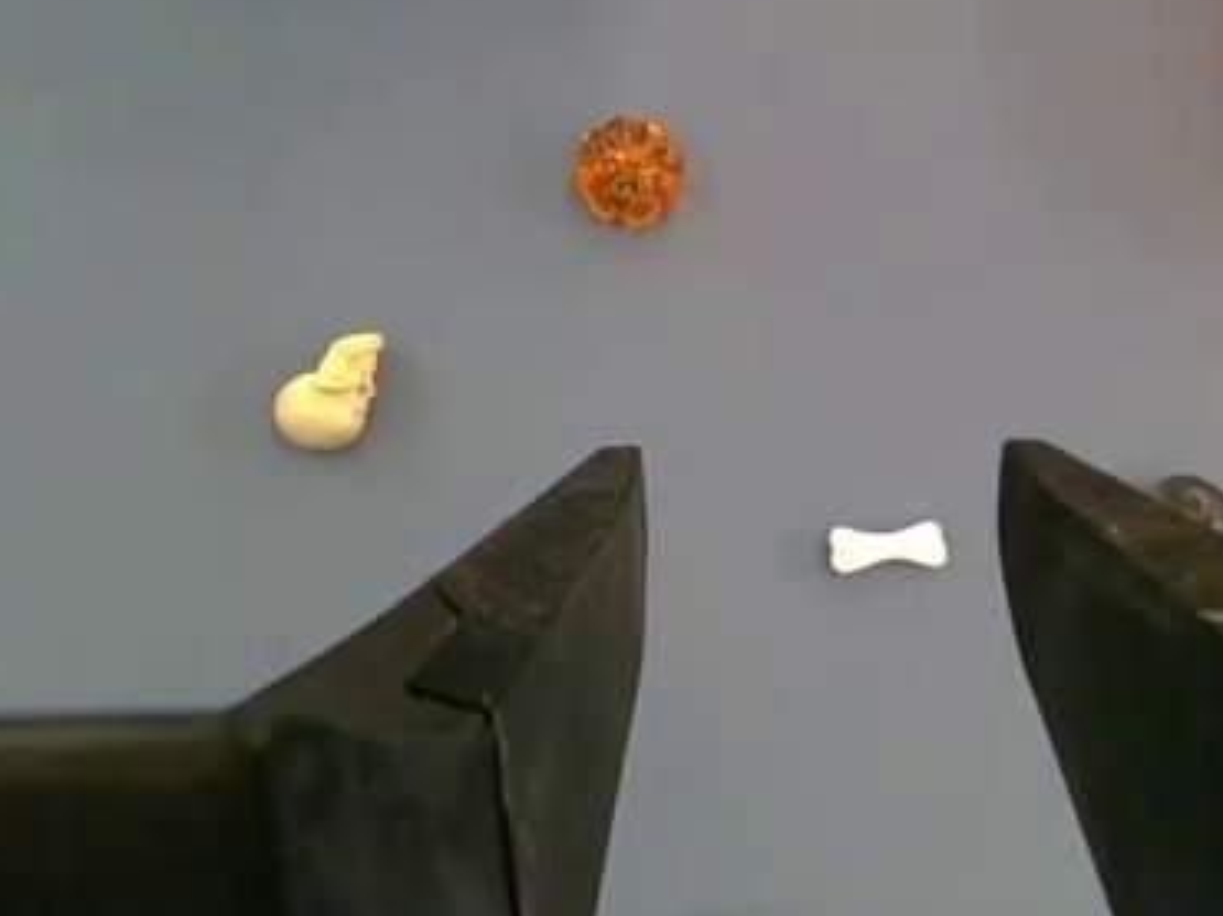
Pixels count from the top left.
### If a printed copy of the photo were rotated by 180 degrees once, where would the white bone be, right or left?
left

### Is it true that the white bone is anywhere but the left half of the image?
yes

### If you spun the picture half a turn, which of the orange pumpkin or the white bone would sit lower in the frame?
the orange pumpkin

